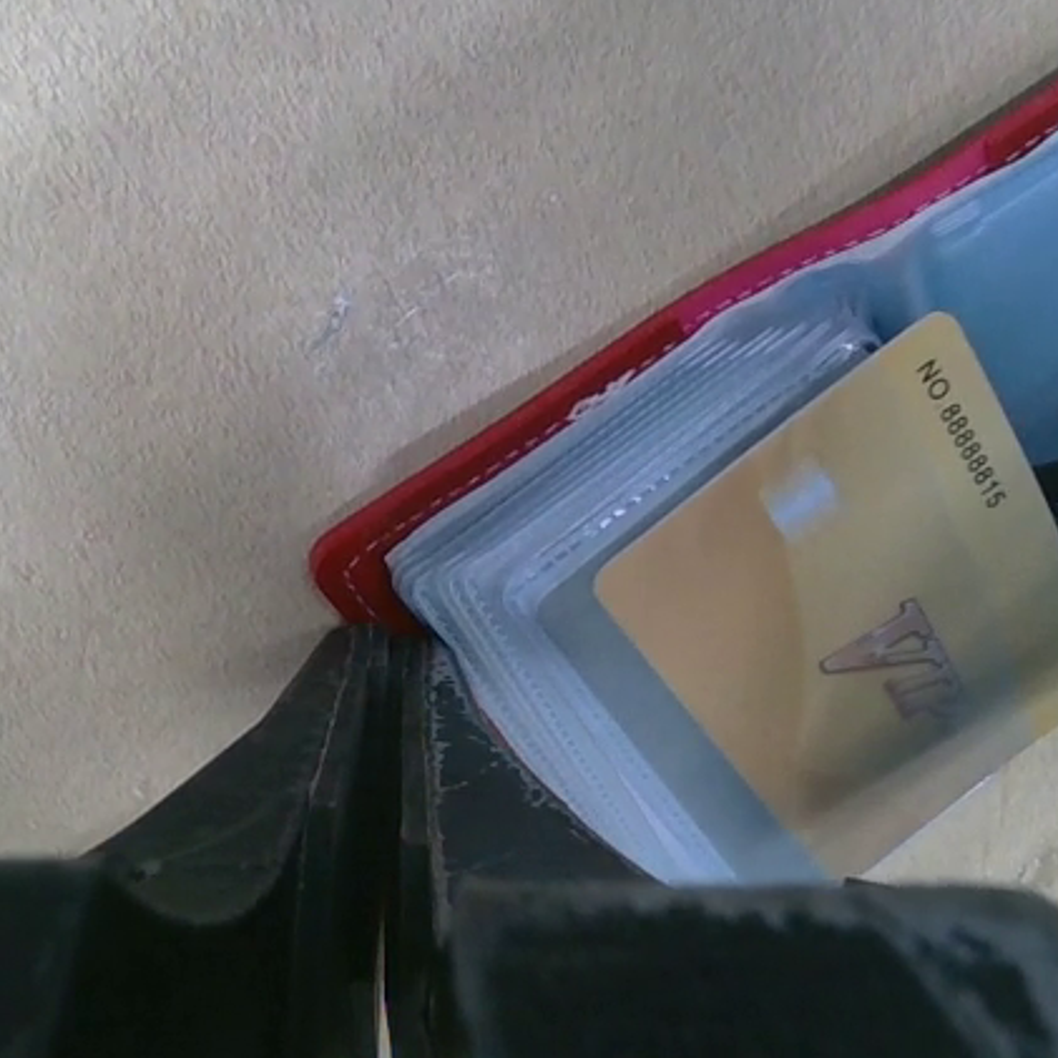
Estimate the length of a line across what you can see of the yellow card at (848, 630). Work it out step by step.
Physical size ≈ 5.4 cm
Edges: (711, 737), (1035, 486)
Size in pixels = √((1035 − 711)² + (737 − 486)²) = 410 px
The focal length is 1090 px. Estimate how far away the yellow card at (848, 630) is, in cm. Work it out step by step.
Depth = focal length × physical size ÷ size in pixels = 1090 × 5.4 ÷ 410 = 14.4 cm
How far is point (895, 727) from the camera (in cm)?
15.4
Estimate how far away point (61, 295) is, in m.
0.120
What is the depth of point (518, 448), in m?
0.143
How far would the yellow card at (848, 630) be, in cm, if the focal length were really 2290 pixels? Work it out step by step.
Depth = focal length × physical size ÷ size in pixels = 2290 × 5.4 ÷ 410 = 30.2 cm
